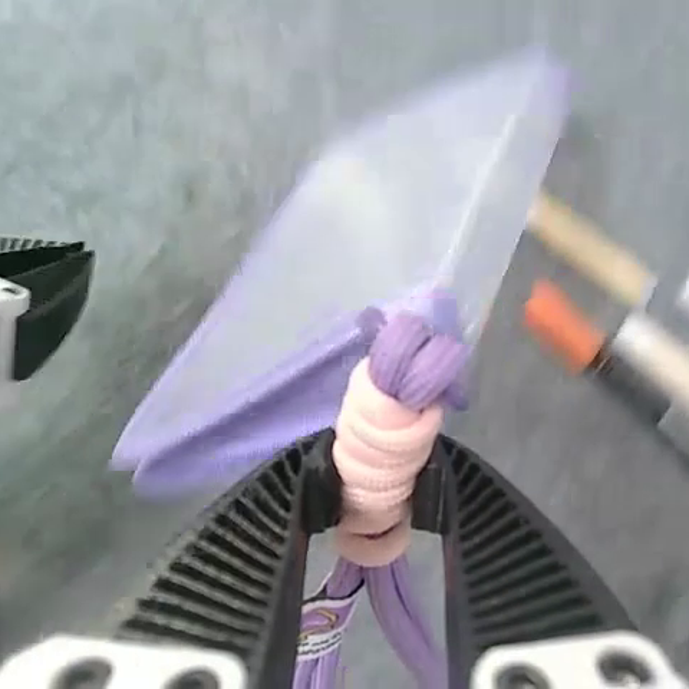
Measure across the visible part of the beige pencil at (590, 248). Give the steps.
Actual size ≈ 2.5 cm
Edge pixels: (576, 269), (604, 231)
Size in the image = √((604 − 576)² + (269 − 231)²) = 47 px
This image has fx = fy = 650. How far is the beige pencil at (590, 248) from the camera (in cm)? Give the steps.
Depth = focal length × actual size ÷ size in the image = 650 × 2.5 ÷ 47 = 34.6 cm
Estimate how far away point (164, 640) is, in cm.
7.7
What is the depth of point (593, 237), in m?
0.32
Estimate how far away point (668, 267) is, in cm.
31.8
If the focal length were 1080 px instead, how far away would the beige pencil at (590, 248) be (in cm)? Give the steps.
Depth = focal length × actual size ÷ size in the image = 1080 × 2.5 ÷ 47 = 57.4 cm
